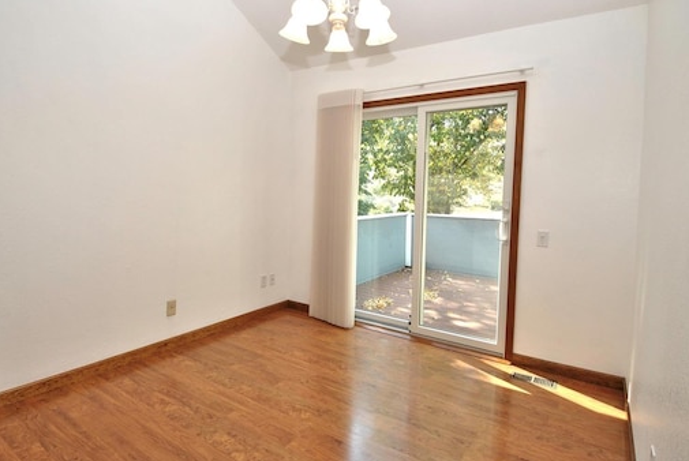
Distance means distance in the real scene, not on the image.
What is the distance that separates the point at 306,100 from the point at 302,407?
2.93m

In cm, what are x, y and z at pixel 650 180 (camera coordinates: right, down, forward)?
(157, -26, 192)

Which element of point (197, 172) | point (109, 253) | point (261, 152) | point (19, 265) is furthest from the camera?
point (261, 152)

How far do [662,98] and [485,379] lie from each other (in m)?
2.00

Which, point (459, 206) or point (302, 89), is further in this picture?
point (302, 89)

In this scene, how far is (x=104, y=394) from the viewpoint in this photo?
7.93 ft

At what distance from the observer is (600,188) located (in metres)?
2.58

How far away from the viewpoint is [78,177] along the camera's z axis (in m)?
2.46

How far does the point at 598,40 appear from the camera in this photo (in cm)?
252

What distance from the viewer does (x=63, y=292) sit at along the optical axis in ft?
8.08

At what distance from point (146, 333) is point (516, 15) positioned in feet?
12.1

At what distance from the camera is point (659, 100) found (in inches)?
68.0

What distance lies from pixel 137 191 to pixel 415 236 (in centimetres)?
229

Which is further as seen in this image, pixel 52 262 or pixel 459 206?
pixel 459 206

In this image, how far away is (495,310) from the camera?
315cm

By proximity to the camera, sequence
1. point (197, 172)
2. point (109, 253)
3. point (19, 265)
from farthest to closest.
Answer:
point (197, 172) → point (109, 253) → point (19, 265)

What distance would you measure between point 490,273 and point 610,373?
1.01 meters

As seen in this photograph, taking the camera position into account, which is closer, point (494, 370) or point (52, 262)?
point (52, 262)

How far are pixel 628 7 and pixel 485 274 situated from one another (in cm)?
209

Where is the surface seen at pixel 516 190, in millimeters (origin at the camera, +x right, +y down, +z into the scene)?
(1310, -312, 2858)

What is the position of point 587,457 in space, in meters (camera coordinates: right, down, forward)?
(1.22, 1.14, 1.95)

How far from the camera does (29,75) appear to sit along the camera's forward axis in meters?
2.20

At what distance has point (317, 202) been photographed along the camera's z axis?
379 cm
